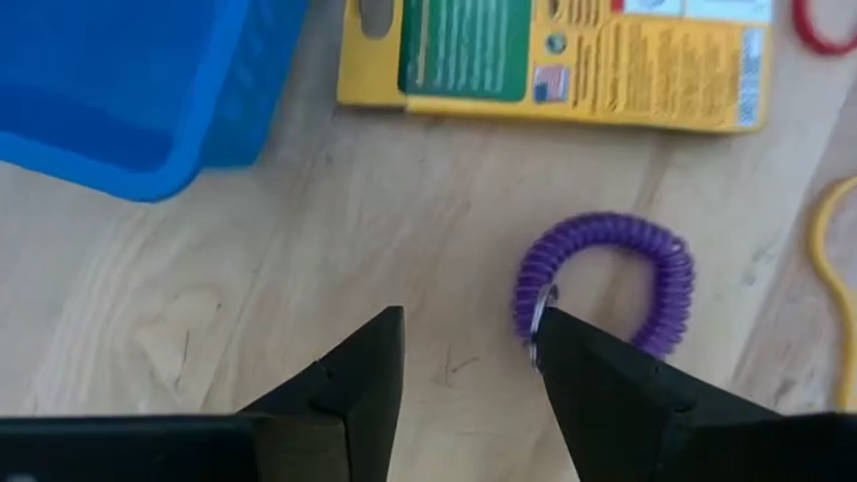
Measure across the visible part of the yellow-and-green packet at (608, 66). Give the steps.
True size ~ 11.2 cm
Opposite edges: (340, 66), (769, 66)
Size in pixels = 769 - 340 = 429 px
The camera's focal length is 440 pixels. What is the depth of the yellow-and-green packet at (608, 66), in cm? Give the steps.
Depth = focal length * true size / size in pixels = 440 * 11.2 / 429 = 11.5 cm
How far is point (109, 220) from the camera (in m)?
0.119
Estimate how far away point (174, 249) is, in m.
0.120
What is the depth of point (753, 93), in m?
0.112
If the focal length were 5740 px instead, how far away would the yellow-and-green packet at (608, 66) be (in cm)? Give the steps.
Depth = focal length * true size / size in pixels = 5740 * 11.2 / 429 = 149.9 cm
